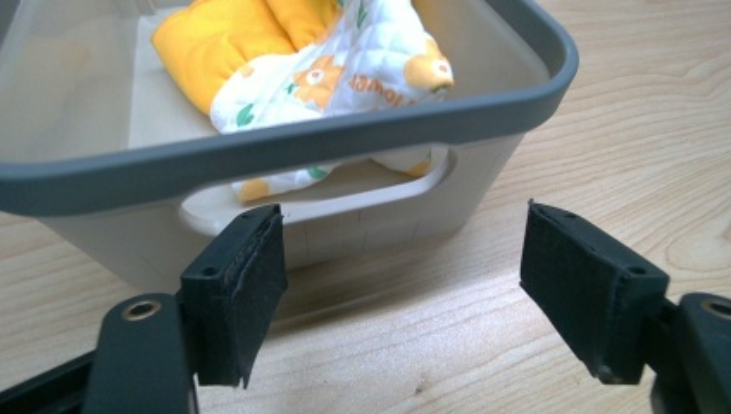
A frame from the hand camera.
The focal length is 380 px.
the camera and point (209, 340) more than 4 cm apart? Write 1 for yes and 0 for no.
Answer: 1
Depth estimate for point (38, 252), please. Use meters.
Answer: I'd say 0.167 m.
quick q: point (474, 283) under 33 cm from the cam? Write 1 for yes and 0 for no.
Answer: 1
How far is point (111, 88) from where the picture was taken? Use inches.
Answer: 8.0 in from the camera.
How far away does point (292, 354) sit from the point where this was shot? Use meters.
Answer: Estimated at 0.149 m.
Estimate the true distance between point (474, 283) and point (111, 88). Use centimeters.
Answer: Best guess: 21.6 cm.
